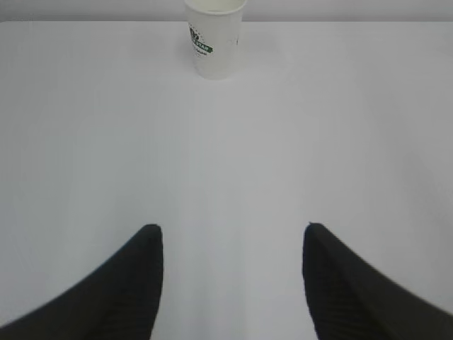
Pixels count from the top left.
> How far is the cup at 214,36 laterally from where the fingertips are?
2.1 cm to the left
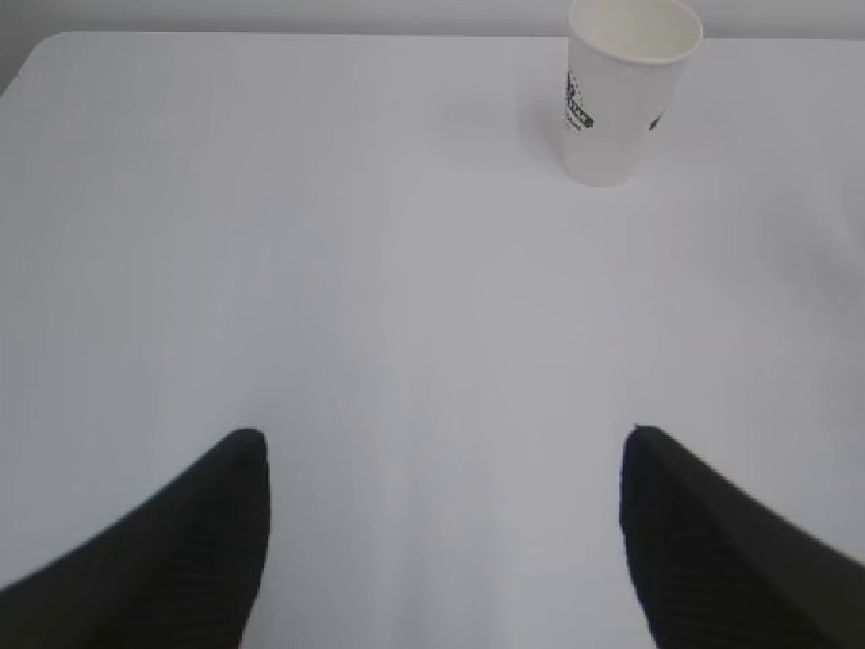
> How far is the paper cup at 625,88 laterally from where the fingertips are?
11.8 cm to the right
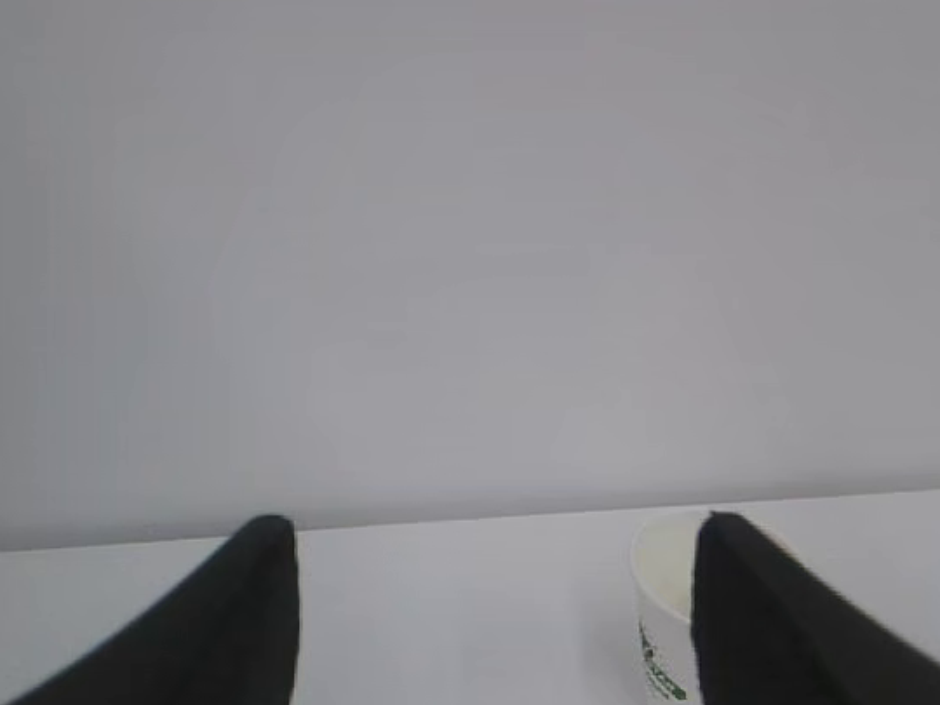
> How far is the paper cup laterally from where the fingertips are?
9.0 cm to the right
